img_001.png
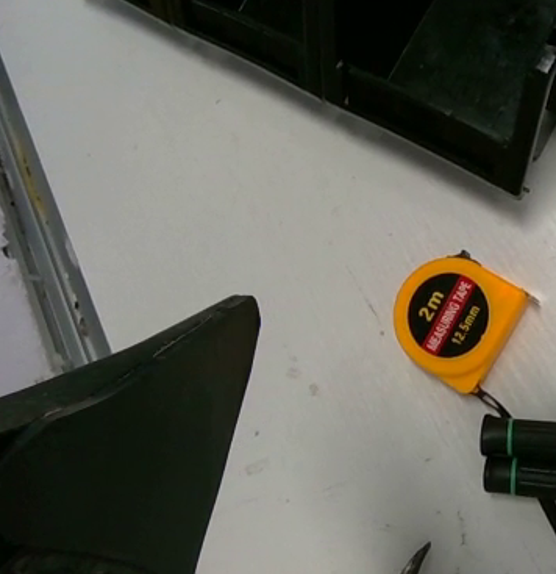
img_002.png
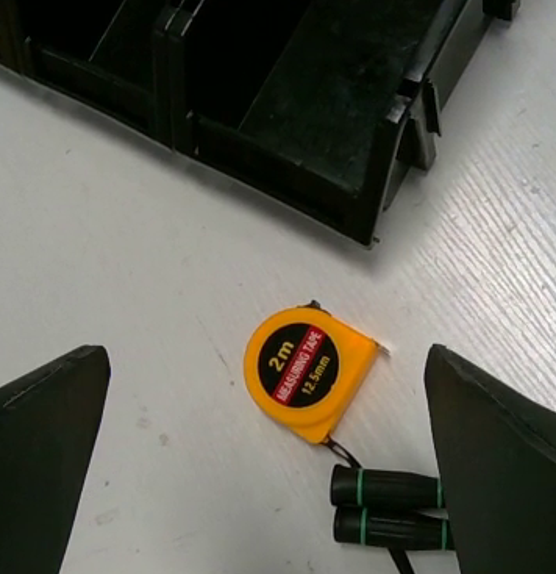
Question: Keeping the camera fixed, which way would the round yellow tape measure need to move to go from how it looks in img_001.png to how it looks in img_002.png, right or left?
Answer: Left.

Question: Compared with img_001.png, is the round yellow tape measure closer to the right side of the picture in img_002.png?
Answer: No.

